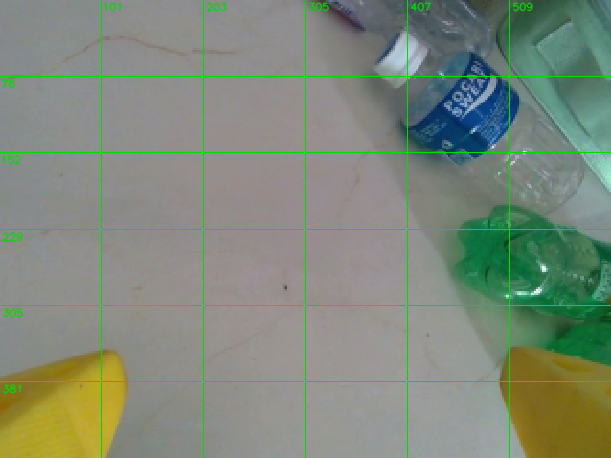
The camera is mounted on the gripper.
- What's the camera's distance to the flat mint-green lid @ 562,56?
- 34.8cm
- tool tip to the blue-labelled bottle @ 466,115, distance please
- 19.9cm
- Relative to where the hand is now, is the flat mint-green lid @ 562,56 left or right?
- Right
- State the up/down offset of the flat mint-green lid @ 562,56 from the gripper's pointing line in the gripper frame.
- Up: 6.6cm
